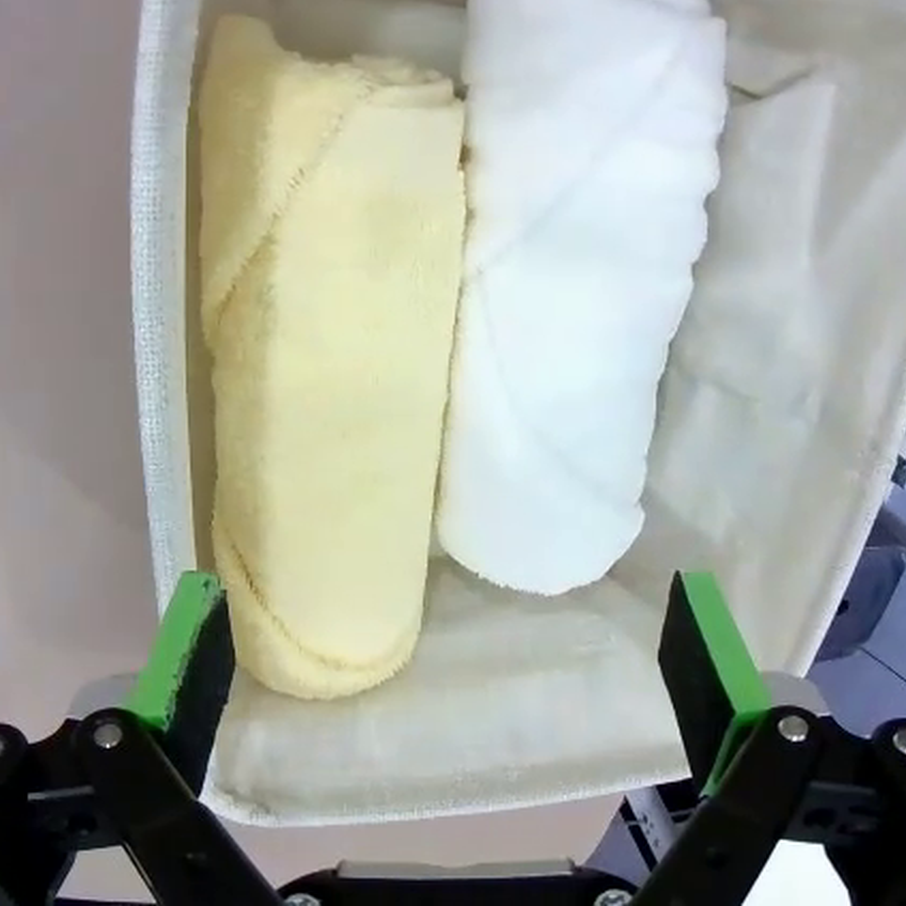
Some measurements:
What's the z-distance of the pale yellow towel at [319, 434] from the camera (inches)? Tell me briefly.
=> In camera coordinates, the pale yellow towel at [319, 434] has a depth of 8.8 in.
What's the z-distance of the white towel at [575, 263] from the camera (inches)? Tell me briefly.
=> In camera coordinates, the white towel at [575, 263] has a depth of 8.4 in.
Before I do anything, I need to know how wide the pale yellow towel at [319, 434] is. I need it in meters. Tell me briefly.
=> For the pale yellow towel at [319, 434], the width is 0.072 m.
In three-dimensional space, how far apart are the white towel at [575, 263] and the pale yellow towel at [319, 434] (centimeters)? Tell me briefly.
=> From the white towel at [575, 263] to the pale yellow towel at [319, 434] it is 8.8 cm.
